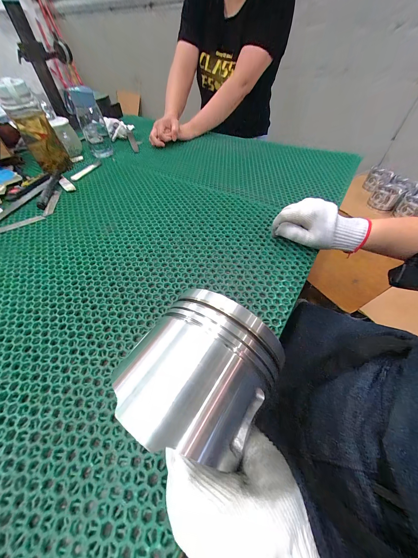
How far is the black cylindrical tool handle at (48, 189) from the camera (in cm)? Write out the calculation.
Opposite edges: (57, 173), (38, 209)
True span ≈ 9.3 cm
Span in pixels = √((57 − 38)² + (209 − 173)²) = 41 px
Focal length ≈ 210 px
Distance from the camera = focal length × true span / span in pixels = 210 × 9.3 / 41 = 47.6 cm
